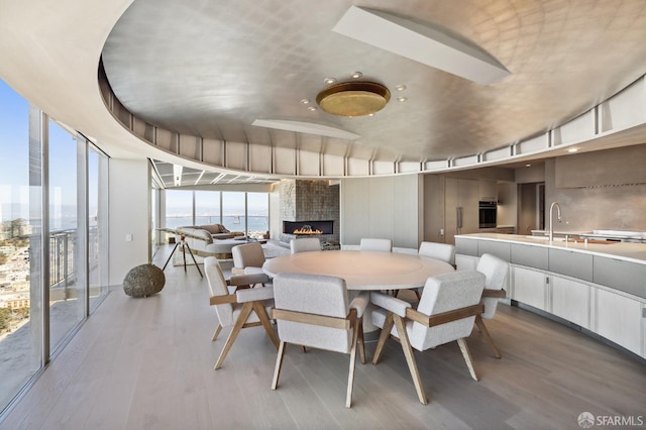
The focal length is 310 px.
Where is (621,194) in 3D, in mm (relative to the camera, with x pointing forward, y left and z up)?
(5324, -5139, 357)

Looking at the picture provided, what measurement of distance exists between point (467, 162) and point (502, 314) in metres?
3.00

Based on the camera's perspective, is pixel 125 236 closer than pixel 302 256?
No

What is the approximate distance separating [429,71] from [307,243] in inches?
111

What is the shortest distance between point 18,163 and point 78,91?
723mm

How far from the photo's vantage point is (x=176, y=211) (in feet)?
46.4

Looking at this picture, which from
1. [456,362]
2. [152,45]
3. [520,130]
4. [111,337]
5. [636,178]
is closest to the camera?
[152,45]

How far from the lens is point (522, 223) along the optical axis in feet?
26.1

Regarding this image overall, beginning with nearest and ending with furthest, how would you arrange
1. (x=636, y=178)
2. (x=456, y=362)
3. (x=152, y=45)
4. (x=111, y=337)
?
(x=152, y=45)
(x=456, y=362)
(x=111, y=337)
(x=636, y=178)

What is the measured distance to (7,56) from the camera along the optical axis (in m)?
1.60

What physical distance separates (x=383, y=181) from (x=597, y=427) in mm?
5412

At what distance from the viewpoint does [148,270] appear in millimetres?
4805

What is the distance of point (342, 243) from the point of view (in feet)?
23.1

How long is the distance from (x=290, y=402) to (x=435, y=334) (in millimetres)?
1081

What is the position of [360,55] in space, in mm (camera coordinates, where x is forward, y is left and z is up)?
(2178, -267, 1128)

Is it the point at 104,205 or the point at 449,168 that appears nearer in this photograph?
the point at 104,205

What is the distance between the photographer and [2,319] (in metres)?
2.01

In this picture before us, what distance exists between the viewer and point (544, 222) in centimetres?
741

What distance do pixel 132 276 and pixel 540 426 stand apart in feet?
16.6

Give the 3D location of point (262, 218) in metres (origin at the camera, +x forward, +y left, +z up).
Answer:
(15.24, 2.96, -0.17)

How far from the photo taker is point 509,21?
69.0 inches

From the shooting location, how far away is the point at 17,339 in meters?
2.24
